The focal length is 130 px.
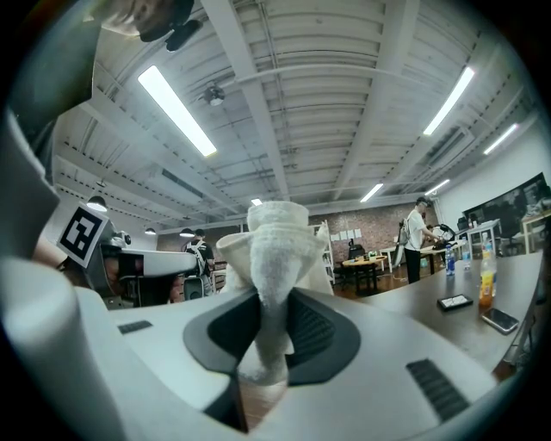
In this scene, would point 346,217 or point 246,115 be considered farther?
point 346,217

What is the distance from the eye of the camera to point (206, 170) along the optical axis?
268.9cm

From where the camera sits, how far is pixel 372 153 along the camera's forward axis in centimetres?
246.9

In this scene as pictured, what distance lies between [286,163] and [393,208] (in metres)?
4.992

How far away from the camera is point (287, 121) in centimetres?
178.1

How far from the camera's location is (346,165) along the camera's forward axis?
2740 millimetres

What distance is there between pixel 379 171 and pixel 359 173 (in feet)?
2.237

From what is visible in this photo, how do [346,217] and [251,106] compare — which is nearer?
[251,106]

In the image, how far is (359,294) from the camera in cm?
242.5

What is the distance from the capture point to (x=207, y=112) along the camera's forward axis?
1.442 meters

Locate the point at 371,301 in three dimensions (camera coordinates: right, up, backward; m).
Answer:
(0.598, -0.521, -0.626)

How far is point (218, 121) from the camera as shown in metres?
1.631

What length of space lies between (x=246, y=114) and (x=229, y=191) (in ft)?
8.196

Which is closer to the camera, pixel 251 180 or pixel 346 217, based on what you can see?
pixel 251 180

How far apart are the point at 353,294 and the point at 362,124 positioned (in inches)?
135.75

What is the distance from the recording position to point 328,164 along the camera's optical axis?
2919mm

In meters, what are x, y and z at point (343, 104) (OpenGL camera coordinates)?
(1.008, 1.695, -1.435)

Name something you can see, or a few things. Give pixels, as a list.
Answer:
- cloth (276, 238)
